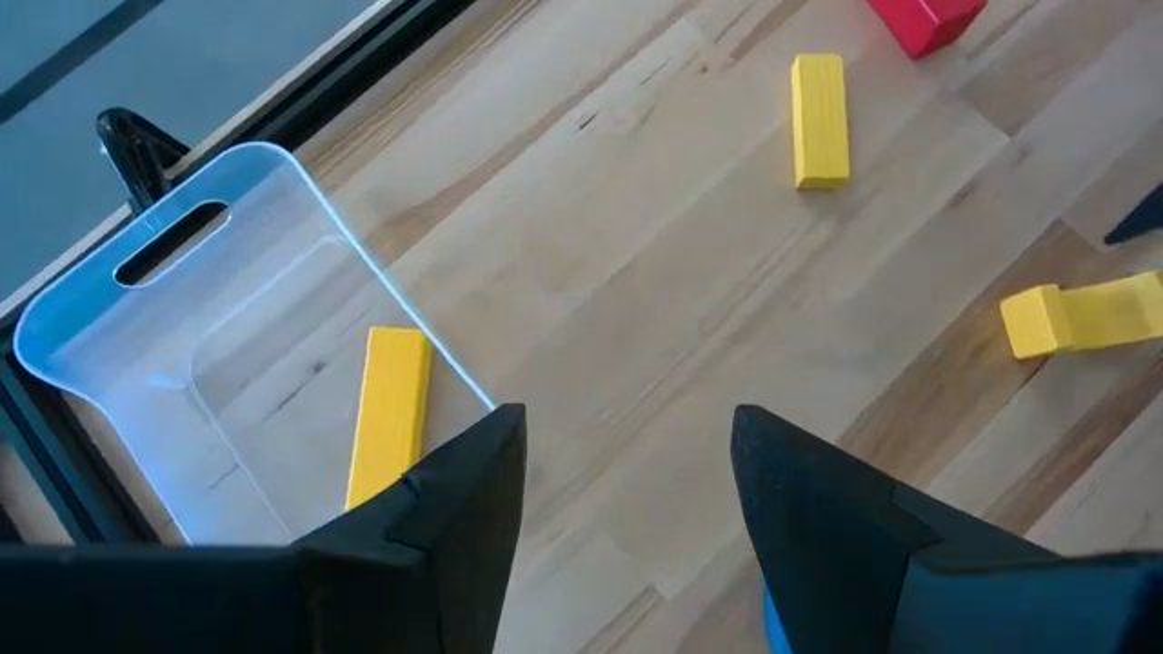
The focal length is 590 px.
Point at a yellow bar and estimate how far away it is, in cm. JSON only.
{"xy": [387, 416], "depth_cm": 28.5}
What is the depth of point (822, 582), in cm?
7.7
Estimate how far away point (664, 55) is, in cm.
33.8
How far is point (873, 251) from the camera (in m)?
0.305
